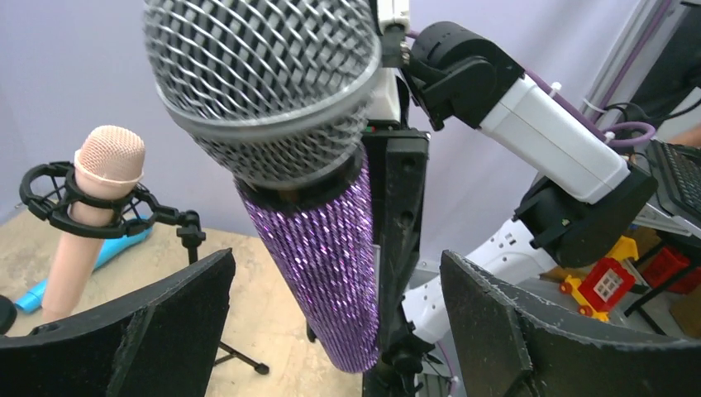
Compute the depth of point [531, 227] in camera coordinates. 15.9 inches.
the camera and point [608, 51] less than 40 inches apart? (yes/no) Yes.
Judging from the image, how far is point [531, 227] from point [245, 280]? 20.0 inches.
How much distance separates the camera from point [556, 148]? 12.3 inches.
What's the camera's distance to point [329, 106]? 2.7 inches.
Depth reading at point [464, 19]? 21.4 inches.
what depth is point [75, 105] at 26.0 inches.
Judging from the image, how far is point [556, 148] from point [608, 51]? 14.9 inches.
